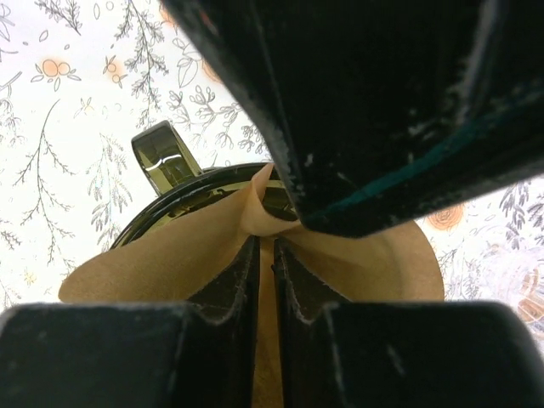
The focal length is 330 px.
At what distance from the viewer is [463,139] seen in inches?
1.48

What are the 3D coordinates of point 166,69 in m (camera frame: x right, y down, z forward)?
(-0.088, -0.115, 0.279)

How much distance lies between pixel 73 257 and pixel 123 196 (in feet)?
0.226

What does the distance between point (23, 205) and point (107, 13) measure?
0.172 metres

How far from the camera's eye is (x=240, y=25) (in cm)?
3.4

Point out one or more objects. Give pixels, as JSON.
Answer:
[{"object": "filter", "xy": [162, 263]}]

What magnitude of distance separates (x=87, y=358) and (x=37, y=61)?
12.32 inches

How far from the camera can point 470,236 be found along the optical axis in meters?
0.356

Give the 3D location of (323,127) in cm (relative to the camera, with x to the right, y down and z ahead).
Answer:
(0.7, -1.0, 4.4)

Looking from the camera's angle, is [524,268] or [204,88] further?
[524,268]

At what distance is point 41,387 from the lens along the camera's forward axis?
29mm

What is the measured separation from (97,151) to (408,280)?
26.6cm

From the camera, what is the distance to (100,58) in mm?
269

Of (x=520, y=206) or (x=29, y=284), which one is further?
(x=520, y=206)

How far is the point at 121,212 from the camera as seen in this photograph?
0.952 ft

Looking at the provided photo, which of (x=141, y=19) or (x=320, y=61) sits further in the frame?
(x=141, y=19)

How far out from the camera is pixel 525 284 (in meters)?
0.379

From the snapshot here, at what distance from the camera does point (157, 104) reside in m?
0.282
